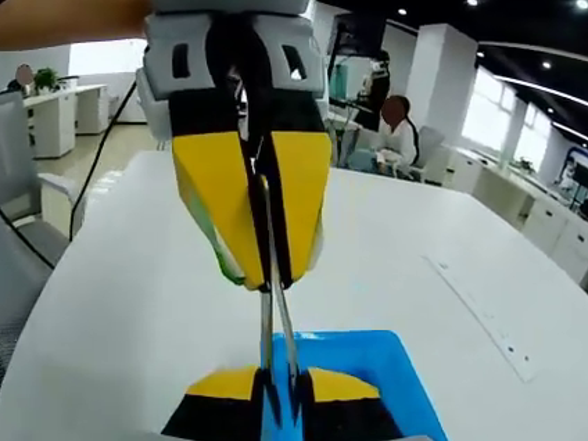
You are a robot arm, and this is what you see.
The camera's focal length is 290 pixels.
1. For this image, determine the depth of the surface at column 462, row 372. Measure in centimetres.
26.5 cm
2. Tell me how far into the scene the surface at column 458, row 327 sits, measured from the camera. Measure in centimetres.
33.5 cm
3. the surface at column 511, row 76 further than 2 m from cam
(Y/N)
Y
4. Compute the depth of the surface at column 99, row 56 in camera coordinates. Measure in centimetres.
329.0 cm
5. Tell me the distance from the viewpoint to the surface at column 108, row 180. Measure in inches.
84.1 in
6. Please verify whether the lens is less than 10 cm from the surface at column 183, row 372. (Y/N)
N
